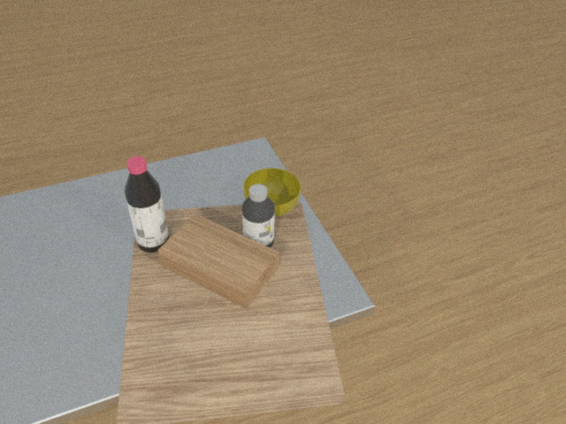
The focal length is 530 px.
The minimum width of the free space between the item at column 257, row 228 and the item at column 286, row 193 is 1cm.
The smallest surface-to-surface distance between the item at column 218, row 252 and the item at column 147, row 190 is 2cm.
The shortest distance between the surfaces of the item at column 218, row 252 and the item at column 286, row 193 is 7cm.
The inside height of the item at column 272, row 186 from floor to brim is 5cm.
